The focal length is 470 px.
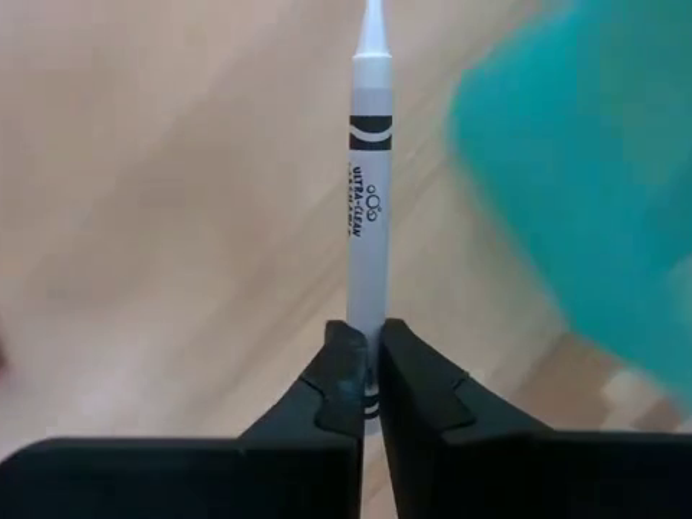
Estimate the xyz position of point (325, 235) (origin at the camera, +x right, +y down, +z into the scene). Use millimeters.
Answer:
(-7, -7, 148)

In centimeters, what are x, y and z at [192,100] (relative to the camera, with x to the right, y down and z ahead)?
(-4.4, -4.5, 13.1)

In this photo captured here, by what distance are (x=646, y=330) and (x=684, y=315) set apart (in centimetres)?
1.8

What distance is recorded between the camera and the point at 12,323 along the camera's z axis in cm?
12.7

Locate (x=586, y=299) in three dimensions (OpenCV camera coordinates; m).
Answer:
(0.090, 0.015, 0.179)

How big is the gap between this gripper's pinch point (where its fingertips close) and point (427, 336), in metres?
0.059

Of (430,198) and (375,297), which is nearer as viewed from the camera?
(375,297)

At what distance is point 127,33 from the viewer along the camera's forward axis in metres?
0.124

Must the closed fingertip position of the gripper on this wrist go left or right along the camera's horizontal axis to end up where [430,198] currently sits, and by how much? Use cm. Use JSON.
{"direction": "right", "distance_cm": 2.2}

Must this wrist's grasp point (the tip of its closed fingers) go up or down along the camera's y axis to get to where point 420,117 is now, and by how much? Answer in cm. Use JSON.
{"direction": "up", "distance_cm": 6.5}

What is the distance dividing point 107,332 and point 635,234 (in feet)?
0.619

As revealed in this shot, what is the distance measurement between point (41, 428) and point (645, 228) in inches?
8.64

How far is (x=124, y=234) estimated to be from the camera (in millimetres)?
132

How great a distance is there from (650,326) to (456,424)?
0.546ft

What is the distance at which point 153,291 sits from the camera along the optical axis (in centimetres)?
13.7

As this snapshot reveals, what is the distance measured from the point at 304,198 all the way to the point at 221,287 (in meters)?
0.038

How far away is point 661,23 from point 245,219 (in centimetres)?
16.2

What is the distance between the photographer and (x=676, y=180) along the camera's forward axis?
182 mm

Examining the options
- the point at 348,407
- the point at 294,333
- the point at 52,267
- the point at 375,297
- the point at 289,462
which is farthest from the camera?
the point at 294,333

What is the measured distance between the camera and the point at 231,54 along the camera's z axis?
5.21 inches

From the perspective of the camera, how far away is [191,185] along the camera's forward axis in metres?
0.135

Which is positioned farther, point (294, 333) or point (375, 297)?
point (294, 333)

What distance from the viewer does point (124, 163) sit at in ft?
0.423

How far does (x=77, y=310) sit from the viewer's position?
132 mm

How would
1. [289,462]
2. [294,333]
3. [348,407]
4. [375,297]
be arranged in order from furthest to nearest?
[294,333] → [375,297] → [348,407] → [289,462]

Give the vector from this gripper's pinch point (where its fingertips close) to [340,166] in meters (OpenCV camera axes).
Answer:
(-0.007, -0.049, 0.036)

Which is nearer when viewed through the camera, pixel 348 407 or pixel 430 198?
pixel 348 407
